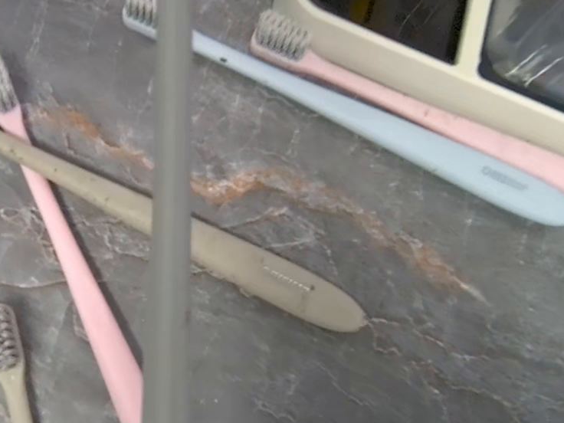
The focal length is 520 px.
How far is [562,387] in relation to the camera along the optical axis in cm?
21.4

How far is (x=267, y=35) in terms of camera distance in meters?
0.199

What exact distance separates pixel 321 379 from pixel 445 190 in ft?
0.278

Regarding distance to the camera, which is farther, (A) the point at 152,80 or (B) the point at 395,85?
(B) the point at 395,85

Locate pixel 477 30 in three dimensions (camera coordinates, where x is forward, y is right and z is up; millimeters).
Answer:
(219, 67, 60)

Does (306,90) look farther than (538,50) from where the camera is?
No

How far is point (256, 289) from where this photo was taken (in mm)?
177

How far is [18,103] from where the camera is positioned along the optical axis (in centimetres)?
16.9

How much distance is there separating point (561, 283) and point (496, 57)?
0.272ft

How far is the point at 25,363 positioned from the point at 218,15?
0.466 feet

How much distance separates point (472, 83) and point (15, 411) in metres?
0.191

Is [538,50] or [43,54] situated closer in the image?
[43,54]

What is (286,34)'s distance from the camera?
7.80 inches

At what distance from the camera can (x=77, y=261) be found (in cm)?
16.2

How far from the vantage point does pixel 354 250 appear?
20.1 cm

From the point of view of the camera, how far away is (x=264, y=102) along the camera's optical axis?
206 millimetres

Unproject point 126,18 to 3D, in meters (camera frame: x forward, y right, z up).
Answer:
(0.191, -0.059, 0.067)

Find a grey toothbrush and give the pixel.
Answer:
(170, 174)
